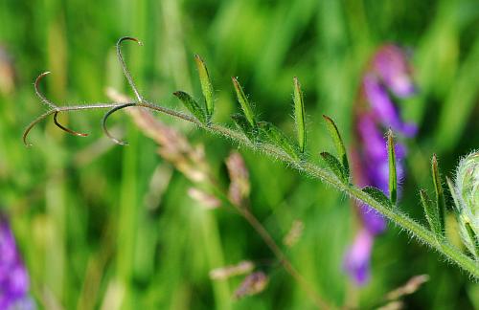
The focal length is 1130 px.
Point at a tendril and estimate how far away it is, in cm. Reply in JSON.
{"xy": [125, 65], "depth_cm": 16.9}
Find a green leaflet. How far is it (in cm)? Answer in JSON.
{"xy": [438, 192], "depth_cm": 17.0}
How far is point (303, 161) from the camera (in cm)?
16.8
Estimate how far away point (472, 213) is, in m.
0.17
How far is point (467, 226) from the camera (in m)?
0.17
